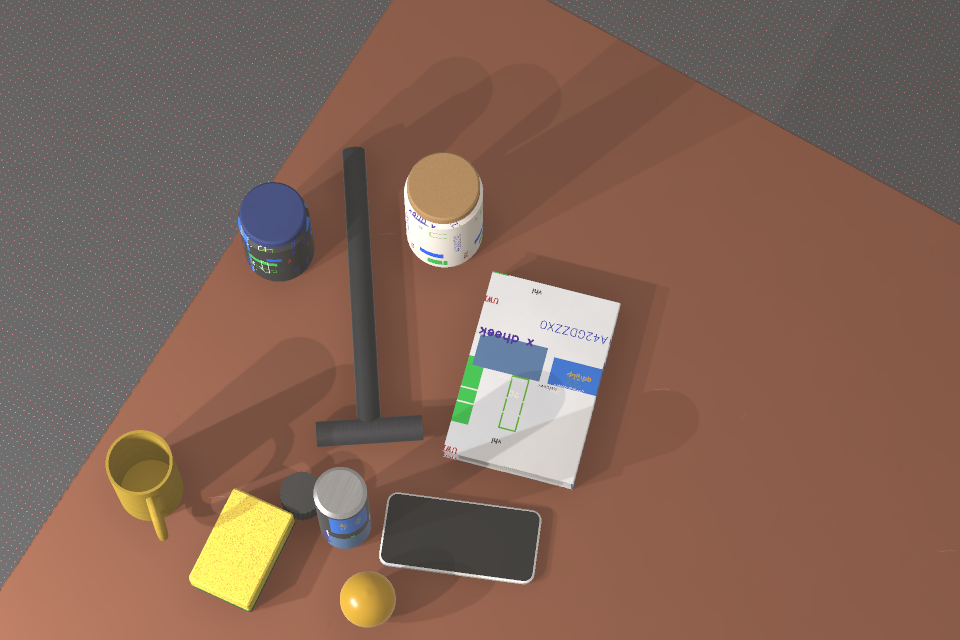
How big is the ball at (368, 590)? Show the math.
Physical size ≈ 5.5 cm
Endpoints: (368, 571), (368, 626)
Size in the image = 626 - 571 = 55 px
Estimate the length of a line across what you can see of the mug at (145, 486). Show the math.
Physical size ≈ 6.4 cm
Endpoints: (120, 499), (178, 471)
Size in the image = sqrt((178 - 120)^2 + (499 - 471)^2) = 64 px
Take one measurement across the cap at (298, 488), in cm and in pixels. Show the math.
Physical size ≈ 4.8 cm
Endpoints: (298, 472), (298, 519)
Size in the image = 519 - 472 = 47 px
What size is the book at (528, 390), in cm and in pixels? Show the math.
Physical size ≈ 20.6 cm
Endpoints: (507, 472), (555, 287)
Size in the image = sqrt((555 - 507)^2 + (472 - 287)^2) = 191 px
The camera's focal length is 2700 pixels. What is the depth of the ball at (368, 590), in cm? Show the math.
Distance from the camera = focal length * physical size / size in the image = 2700 * 5.5 / 55 = 270.0 cm
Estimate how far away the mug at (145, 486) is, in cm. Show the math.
Distance from the camera = focal length * physical size / size in the image = 2700 * 6.4 / 64 = 270.0 cm
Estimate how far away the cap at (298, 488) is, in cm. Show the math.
Distance from the camera = focal length * physical size / size in the image = 2700 * 4.8 / 47 = 275.7 cm
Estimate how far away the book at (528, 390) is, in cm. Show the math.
Distance from the camera = focal length * physical size / size in the image = 2700 * 20.6 / 191 = 291.2 cm
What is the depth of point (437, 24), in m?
2.951
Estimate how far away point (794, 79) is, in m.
3.867
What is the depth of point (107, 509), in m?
2.779
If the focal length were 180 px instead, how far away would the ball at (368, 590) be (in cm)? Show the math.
Distance from the camera = focal length * physical size / size in the image = 180 * 5.5 / 55 = 18.0 cm
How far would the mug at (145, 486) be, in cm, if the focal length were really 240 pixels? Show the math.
Distance from the camera = focal length * physical size / size in the image = 240 * 6.4 / 64 = 24.0 cm
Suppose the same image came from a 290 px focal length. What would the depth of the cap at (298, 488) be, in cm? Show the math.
Distance from the camera = focal length * physical size / size in the image = 290 * 4.8 / 47 = 29.6 cm
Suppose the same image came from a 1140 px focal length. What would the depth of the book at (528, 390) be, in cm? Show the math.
Distance from the camera = focal length * physical size / size in the image = 1140 * 20.6 / 191 = 123.0 cm
